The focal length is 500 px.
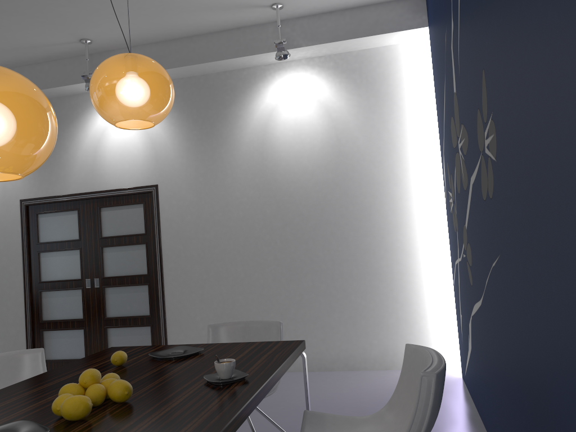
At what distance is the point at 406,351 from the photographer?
7.27 feet

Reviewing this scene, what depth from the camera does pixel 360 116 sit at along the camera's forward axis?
5.02 meters

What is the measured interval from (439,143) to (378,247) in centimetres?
117

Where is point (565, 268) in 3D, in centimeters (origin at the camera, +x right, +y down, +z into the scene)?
(76, 14, 137)

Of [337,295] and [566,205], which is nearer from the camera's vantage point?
[566,205]

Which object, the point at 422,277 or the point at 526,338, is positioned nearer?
the point at 526,338

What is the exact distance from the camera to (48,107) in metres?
1.38

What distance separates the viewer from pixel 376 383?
14.6ft

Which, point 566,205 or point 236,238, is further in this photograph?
point 236,238

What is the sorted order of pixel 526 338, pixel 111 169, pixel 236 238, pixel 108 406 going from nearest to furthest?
pixel 108 406
pixel 526 338
pixel 236 238
pixel 111 169

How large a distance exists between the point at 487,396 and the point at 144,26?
14.2 ft

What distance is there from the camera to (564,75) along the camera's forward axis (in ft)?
4.09

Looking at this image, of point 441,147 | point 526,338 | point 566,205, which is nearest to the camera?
point 566,205

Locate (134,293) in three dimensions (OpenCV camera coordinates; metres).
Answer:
(-1.70, 0.86, 5.52)

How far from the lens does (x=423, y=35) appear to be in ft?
15.8

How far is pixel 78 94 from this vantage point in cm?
574

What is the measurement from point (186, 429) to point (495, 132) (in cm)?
166

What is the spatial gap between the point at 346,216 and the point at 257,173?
1.04 metres

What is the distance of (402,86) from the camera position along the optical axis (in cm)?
494

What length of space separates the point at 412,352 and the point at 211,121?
3835 millimetres

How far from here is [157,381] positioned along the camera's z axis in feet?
6.48

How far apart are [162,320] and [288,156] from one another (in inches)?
87.8

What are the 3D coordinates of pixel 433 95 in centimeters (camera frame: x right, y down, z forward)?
(143, -117, 488)
